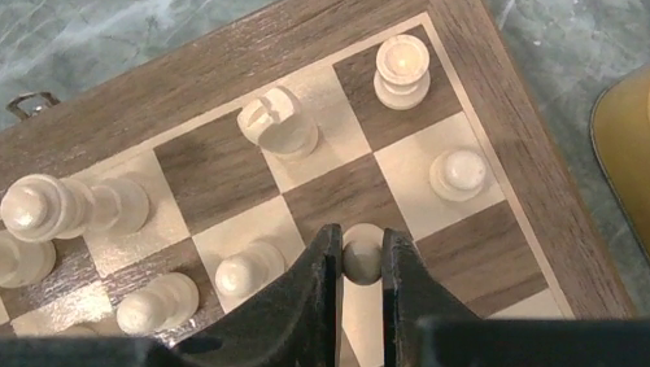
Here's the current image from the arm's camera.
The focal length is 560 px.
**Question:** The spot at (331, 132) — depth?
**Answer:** Roughly 174 mm

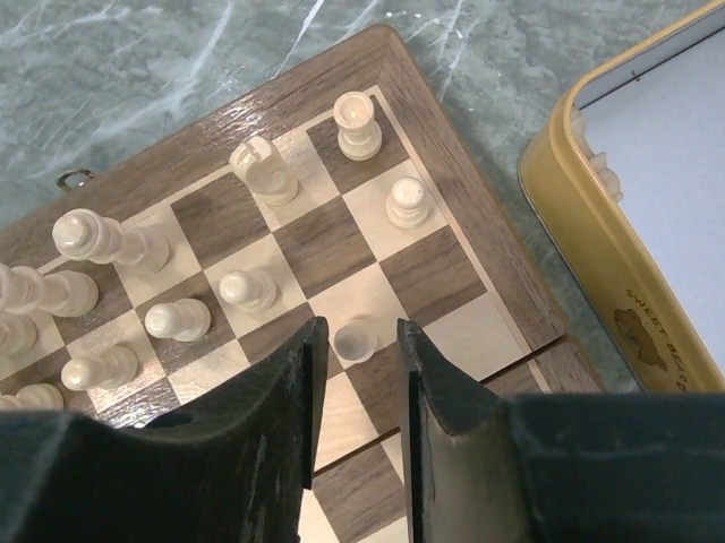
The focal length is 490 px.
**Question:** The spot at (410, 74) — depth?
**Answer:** Roughly 194 mm

